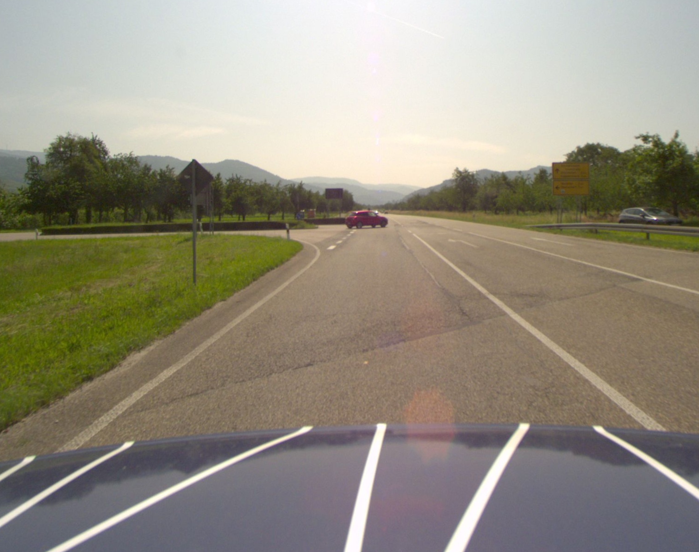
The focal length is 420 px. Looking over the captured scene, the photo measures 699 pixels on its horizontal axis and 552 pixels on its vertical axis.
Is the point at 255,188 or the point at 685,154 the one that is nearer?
the point at 685,154

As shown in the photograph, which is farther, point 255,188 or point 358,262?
point 255,188

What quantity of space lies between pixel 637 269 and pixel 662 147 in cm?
2278

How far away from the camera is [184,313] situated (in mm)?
7310

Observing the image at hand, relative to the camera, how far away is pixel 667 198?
25854 millimetres

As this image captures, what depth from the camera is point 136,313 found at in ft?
25.9

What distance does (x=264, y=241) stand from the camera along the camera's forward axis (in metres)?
22.1

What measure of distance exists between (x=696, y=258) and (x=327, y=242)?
15321 mm

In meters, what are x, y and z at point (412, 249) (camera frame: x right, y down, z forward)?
(2.73, -1.17, 17.69)

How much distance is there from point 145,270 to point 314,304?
9.63 m

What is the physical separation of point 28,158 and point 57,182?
15676mm

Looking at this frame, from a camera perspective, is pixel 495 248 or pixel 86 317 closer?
pixel 86 317

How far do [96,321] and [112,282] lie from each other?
5.99 m

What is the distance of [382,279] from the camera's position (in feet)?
33.5

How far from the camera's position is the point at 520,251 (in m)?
15.2

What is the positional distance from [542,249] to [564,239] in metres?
5.38

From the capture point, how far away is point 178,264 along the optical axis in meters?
16.0

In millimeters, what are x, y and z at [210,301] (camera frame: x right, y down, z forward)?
(-2533, 413, 8215)

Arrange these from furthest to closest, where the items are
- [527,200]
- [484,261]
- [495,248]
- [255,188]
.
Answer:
[255,188] > [527,200] > [495,248] > [484,261]

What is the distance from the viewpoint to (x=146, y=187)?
61.8 m

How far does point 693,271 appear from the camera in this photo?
9.64 m

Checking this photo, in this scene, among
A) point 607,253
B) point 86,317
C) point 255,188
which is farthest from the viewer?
point 255,188

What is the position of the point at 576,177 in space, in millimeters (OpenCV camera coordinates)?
(14536, -6203, 25136)
